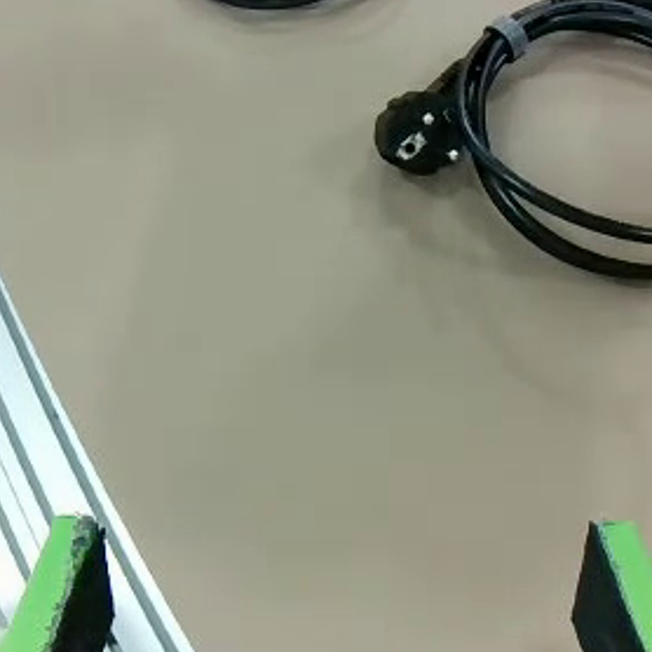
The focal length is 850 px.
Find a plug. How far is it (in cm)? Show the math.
Pixel: (416, 134)
Endpoints: (375, 122), (452, 117)
Size in the image = √((452 - 375)² + (122 - 117)²) = 77 px
Real size ≈ 3.5 cm
Depth = focal length × real size / size in the image = 850 × 3.5 / 77 = 38.6 cm
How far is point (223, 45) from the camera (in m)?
0.436
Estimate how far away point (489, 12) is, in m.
0.423
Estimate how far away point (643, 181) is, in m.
0.374
